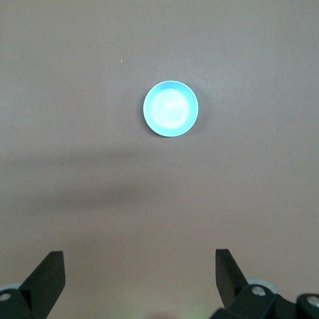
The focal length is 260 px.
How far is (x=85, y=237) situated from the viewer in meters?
0.655

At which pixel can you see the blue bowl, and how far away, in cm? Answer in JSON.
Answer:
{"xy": [170, 108], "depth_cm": 59.2}

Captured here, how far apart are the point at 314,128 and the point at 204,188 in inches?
11.64

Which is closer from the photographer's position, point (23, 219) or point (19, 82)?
point (19, 82)

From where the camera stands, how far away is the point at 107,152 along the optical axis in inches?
24.24

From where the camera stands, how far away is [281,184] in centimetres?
63.1

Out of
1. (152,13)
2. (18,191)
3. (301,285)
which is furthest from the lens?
(301,285)

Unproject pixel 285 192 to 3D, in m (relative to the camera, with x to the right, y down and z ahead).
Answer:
(0.313, 0.083, 0.635)

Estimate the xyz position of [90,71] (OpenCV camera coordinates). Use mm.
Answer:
(-156, -199, 582)

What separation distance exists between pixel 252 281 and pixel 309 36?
613mm

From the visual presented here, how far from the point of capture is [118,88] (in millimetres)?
589

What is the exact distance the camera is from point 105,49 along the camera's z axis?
1.881ft

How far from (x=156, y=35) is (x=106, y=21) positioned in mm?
114

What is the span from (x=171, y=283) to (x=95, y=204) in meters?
0.295

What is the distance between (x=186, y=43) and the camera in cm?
57.2

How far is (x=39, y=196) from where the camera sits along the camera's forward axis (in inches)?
24.99

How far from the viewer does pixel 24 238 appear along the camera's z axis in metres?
0.655

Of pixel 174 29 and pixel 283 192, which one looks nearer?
pixel 174 29
